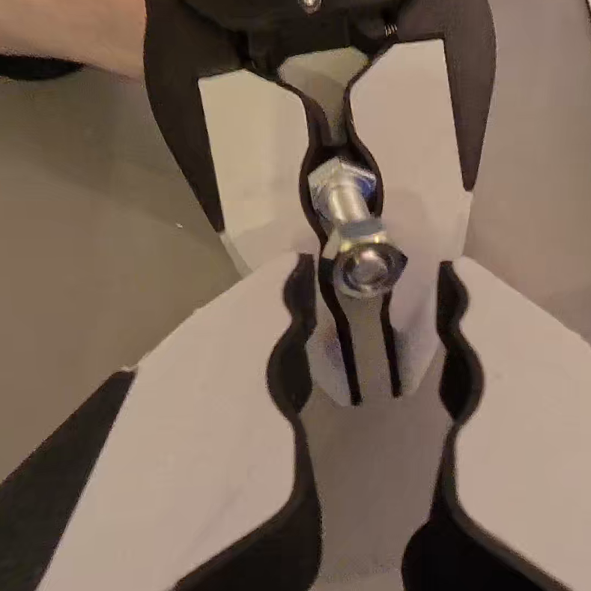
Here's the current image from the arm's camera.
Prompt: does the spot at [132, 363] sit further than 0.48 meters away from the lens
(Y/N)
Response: N

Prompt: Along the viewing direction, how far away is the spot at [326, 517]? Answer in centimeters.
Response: 24.6 centimeters

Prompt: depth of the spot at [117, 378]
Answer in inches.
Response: 3.7 inches

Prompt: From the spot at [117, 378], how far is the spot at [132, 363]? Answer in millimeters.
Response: 211 millimeters

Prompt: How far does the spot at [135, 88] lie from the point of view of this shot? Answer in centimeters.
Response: 37.5 centimeters

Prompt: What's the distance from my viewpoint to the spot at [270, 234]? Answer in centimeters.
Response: 15.7 centimeters

